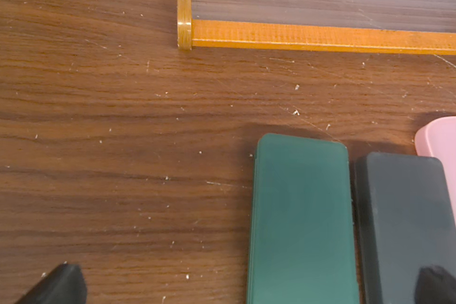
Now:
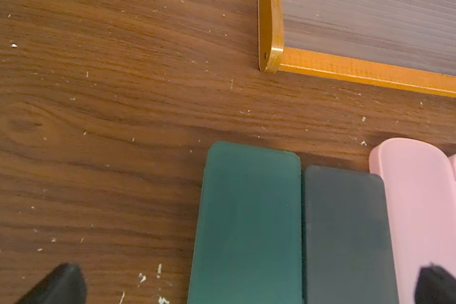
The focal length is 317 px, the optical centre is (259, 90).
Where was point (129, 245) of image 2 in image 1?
[32, 245]
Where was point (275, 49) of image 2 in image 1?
[182, 23]
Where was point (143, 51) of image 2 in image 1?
[48, 42]
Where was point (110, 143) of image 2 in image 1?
[10, 143]
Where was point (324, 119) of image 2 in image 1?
[252, 92]
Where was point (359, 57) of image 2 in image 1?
[289, 22]
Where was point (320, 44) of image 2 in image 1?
[245, 13]
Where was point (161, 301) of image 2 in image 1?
hidden
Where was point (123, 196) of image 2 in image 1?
[24, 196]
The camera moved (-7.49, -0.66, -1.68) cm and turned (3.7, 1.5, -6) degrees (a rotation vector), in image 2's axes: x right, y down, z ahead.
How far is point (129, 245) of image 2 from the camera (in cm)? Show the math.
In image 1: (32, 245)
Lens distortion: small, but non-square pixels can throw off triangulation
Estimated depth: about 21.0 cm
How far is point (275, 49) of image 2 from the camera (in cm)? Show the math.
In image 1: (182, 23)
Lens distortion: small
Without the rotation = (182, 23) rotated by (-3.7, -1.5, 6) degrees = (181, 36)
Disparity in x = 181 - 275 = -94 px
Pixels from centre = 181 - 259 = -78 px
Depth = (focal length * move right - pixels from centre * move ahead) / disparity = (317 * (-7.49) - (-78) * (-1.68)) / (-94) = (-2374.33 - 131.04) / (-94) = -2505.37 / (-94) = 26.7 cm
